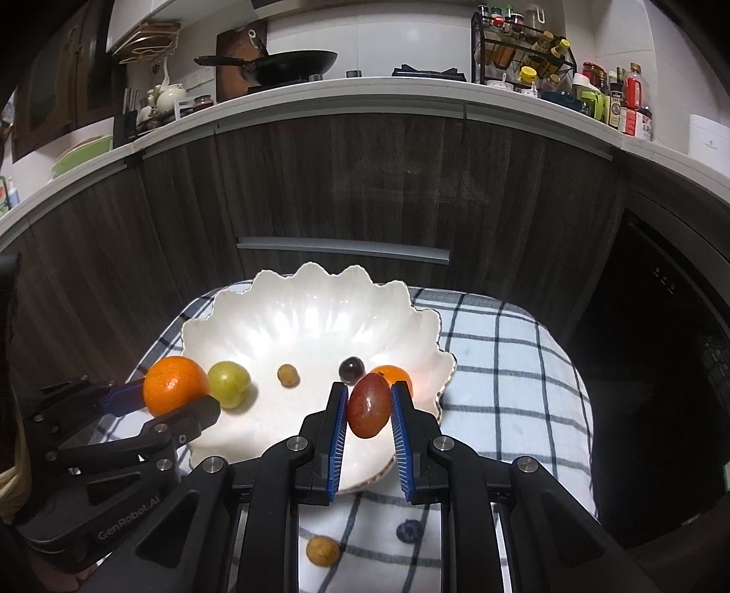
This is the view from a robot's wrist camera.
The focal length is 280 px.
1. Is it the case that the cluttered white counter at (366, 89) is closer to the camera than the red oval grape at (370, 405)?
no
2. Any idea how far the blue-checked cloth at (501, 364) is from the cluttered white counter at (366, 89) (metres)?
0.527 metres
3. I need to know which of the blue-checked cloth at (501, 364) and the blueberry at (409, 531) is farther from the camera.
the blue-checked cloth
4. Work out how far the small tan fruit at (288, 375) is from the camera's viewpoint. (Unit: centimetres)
28.0 centimetres
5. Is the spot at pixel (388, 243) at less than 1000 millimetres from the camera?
yes
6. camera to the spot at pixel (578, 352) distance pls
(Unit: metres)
0.604 metres
